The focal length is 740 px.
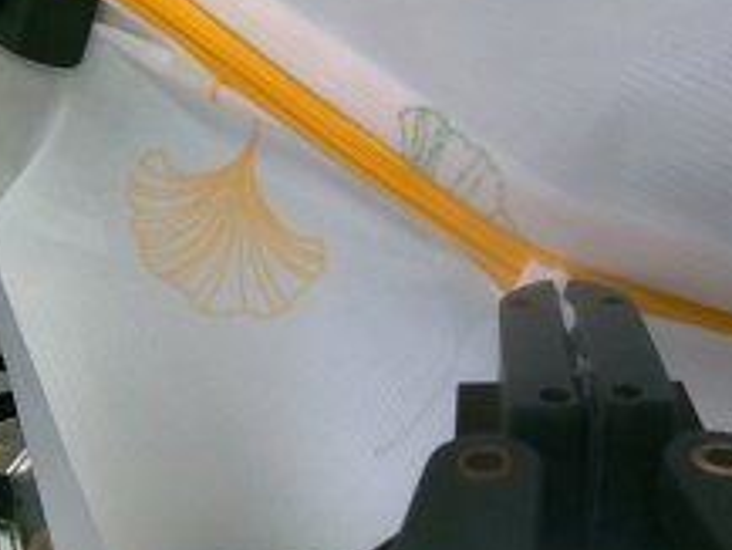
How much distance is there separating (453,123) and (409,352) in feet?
0.18

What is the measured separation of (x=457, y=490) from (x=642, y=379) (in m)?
0.03

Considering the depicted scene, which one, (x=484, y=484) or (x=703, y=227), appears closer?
(x=484, y=484)

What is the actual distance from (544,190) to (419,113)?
31 mm

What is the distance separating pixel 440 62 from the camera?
147 millimetres

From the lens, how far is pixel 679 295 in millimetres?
126

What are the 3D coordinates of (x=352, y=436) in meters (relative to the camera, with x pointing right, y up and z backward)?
(-0.003, -0.038, -0.172)

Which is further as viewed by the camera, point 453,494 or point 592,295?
point 592,295

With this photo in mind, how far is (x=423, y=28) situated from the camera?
0.15 meters

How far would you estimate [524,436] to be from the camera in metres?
0.08

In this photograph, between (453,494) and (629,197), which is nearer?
(453,494)

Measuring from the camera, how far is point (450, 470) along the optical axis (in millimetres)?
69

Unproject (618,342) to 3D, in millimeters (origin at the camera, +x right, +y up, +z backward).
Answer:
(31, -8, -85)

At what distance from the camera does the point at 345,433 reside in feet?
0.57

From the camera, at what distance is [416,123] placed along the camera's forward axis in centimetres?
14.5

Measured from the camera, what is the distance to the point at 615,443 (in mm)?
74

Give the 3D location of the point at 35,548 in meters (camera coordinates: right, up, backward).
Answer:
(-0.160, -0.136, -0.390)

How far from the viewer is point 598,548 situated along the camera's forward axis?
2.95 inches

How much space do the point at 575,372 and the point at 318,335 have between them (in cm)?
10.0

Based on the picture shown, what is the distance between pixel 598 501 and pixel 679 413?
0.045ft
